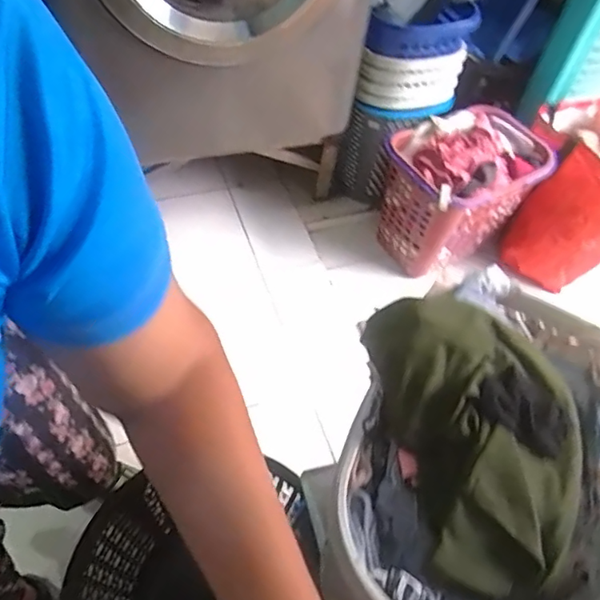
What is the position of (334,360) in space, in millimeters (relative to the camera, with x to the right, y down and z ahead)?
(95, 166, 1480)

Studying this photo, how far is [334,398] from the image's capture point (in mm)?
1414

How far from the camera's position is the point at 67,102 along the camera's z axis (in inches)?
7.75

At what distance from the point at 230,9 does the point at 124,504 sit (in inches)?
48.15

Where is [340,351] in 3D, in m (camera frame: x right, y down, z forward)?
(0.114, 0.143, 1.494)

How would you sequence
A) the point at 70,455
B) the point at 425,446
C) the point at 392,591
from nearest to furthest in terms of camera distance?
the point at 392,591, the point at 425,446, the point at 70,455

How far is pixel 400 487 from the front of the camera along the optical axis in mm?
570

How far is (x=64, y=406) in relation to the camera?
0.601 m

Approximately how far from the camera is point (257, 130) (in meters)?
1.519

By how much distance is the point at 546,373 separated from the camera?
0.623m

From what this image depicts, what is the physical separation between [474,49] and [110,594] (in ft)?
5.686

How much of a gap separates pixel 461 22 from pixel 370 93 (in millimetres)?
282

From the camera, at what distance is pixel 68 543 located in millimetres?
1147

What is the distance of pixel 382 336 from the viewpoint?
606 mm

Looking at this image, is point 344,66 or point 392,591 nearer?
point 392,591

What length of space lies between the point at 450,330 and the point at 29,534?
1037 mm

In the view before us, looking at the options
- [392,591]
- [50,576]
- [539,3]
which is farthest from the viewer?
[539,3]

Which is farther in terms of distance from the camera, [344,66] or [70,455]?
[344,66]

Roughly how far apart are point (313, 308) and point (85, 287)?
1323 millimetres

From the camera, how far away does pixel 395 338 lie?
599 millimetres

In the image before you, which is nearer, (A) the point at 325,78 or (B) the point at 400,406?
(B) the point at 400,406

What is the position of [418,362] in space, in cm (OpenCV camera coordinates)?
(13.0, 6.7, 58.4)

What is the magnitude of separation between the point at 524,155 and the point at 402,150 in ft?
1.117
